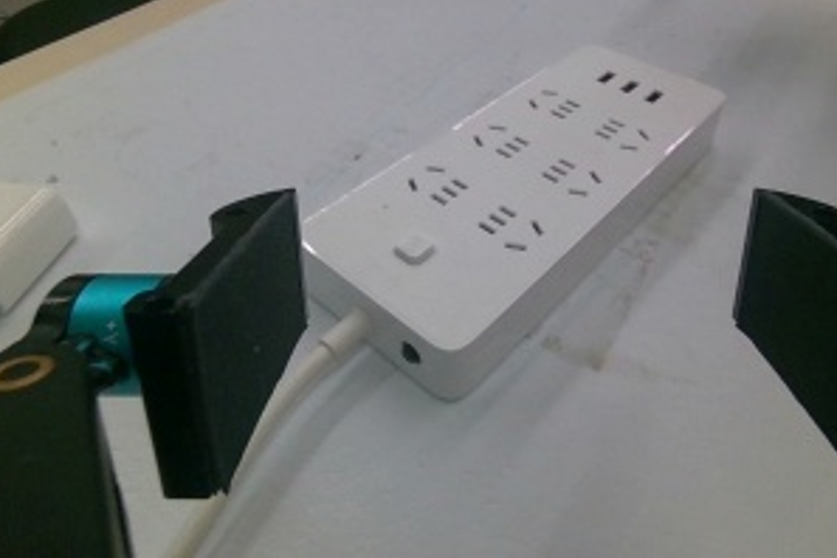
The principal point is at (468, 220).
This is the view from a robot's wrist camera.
**Taking the camera as the origin, where is the power strip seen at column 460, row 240? Express it as x, y, z in m along x right, y up, z backward.**
-0.003, -0.008, -0.232

